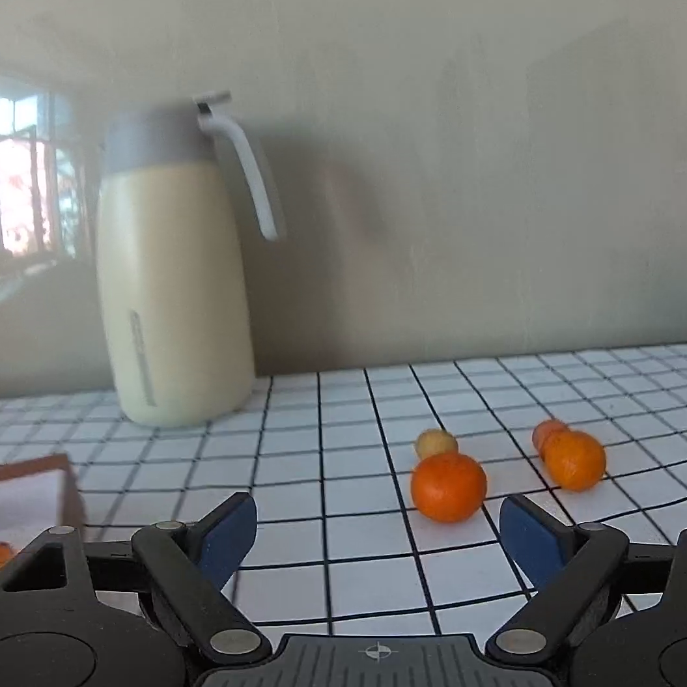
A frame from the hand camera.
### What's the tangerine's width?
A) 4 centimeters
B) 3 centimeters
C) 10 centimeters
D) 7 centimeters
A) 4 centimeters

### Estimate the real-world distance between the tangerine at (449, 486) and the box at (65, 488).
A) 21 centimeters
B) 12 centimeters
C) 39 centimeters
A) 21 centimeters

